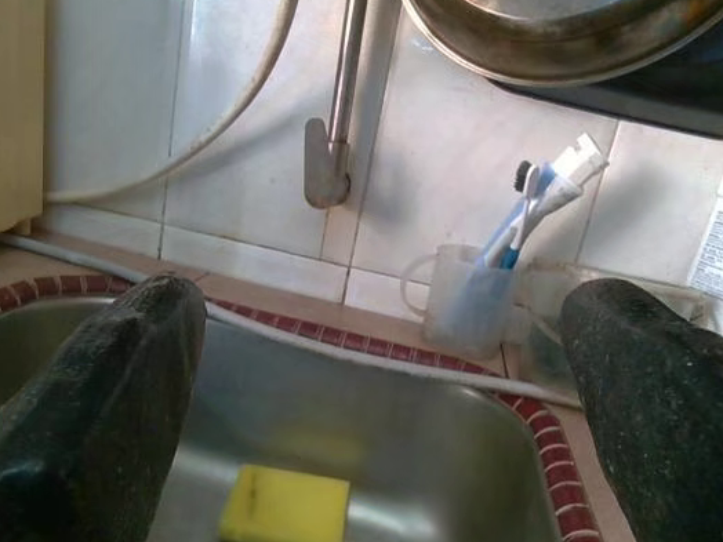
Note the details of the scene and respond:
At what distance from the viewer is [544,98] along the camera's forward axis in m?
0.45

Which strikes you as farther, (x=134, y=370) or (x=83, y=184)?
(x=83, y=184)

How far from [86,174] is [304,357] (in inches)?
11.47

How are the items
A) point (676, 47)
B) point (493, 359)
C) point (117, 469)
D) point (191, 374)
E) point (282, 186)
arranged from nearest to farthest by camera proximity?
point (117, 469)
point (191, 374)
point (676, 47)
point (493, 359)
point (282, 186)

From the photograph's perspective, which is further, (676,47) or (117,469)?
(676,47)

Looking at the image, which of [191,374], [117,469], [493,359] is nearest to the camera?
[117,469]

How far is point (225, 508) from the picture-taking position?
0.42m

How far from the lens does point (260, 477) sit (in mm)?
448

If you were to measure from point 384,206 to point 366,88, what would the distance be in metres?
0.10

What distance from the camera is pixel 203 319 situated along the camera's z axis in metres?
0.10

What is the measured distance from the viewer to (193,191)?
1.693 ft

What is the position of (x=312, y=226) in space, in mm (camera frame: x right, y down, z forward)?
(-46, -40, 507)

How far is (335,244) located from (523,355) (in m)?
0.19

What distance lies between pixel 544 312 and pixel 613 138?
0.539 feet

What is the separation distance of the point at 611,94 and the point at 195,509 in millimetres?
451

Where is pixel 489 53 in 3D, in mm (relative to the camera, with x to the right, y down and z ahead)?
(93, -159, 410)

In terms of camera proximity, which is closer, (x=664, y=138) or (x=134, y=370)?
(x=134, y=370)

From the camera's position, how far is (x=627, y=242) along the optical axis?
469mm

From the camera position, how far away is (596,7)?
358 mm

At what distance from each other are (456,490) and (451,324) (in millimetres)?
124

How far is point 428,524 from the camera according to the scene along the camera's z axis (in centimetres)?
43.2

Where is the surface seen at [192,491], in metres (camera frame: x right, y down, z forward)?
(-0.139, 0.181, 0.446)

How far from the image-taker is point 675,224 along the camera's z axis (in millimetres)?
460
